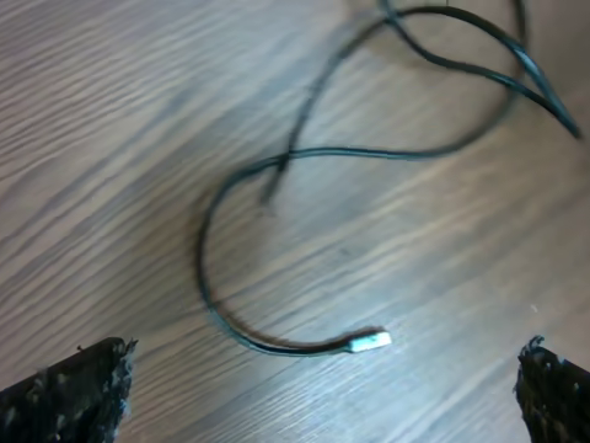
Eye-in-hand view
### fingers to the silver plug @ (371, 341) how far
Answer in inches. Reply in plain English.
The fingertips are 8.1 in from the silver plug @ (371, 341).

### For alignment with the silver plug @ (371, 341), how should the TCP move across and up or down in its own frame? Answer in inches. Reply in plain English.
In the gripper's frame, pointing the fingers straight at the silver plug @ (371, 341) calls for a shift of 1.2 in to the right and 5.3 in down.

